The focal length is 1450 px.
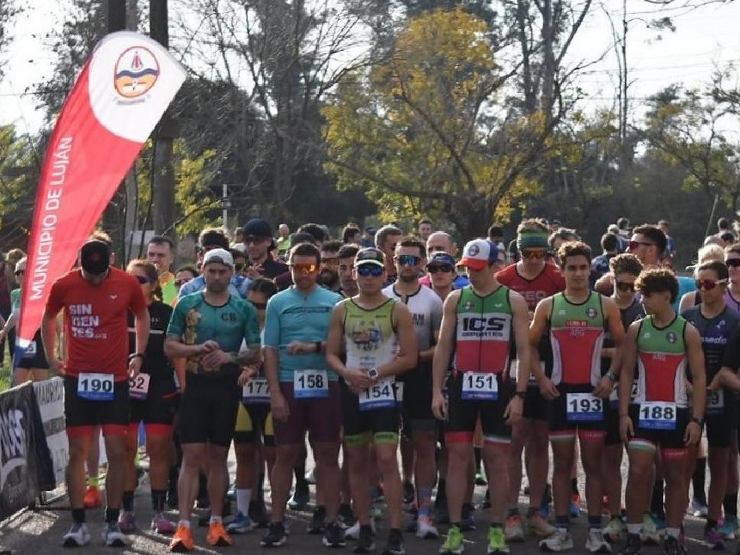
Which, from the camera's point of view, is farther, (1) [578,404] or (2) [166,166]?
(2) [166,166]

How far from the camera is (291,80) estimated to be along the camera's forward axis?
49.0 metres

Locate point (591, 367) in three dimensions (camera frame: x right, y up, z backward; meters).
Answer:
(1.54, -0.62, -10.04)

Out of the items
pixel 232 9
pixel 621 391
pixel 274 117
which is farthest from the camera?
pixel 274 117

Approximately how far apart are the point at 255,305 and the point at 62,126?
109 inches

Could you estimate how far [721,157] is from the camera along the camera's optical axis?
4724cm

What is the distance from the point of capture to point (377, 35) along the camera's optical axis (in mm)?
44293

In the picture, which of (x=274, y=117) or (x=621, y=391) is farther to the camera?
(x=274, y=117)

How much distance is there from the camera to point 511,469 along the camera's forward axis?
10.6 metres

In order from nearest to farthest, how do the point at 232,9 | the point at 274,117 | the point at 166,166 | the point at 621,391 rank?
the point at 621,391 → the point at 166,166 → the point at 232,9 → the point at 274,117

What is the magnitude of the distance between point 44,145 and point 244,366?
1635 centimetres

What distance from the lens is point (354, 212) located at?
2351 inches

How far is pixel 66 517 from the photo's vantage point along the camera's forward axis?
11499 millimetres

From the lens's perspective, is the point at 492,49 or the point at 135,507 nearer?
the point at 135,507

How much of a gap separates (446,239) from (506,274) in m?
1.48

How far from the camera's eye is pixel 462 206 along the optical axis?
35.9m

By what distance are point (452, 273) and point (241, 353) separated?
185 centimetres

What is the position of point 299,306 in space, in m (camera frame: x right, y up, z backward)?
(-0.50, -0.21, -10.34)

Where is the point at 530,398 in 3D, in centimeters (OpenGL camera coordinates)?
(119, -89, -1069)

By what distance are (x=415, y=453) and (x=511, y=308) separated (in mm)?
1406

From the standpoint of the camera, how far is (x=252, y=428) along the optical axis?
36.3ft

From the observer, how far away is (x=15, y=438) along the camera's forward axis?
430 inches

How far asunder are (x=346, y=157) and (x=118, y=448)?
34.1m
